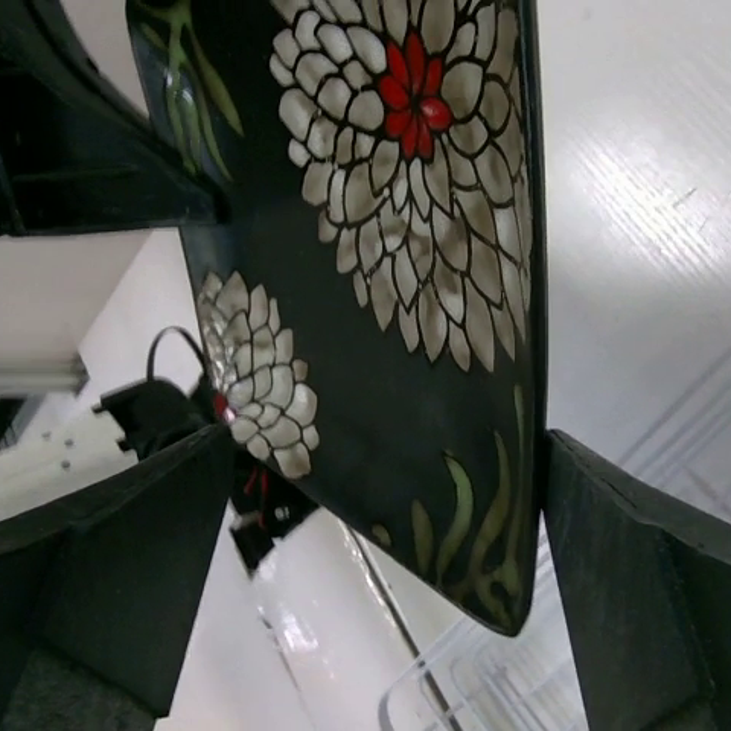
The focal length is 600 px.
<question>Quick check: fingertips to the plate near (393, 229), along the approach axis, how far, in cm? Round it. Say it as you would aloud.</question>
<answer>six centimetres</answer>
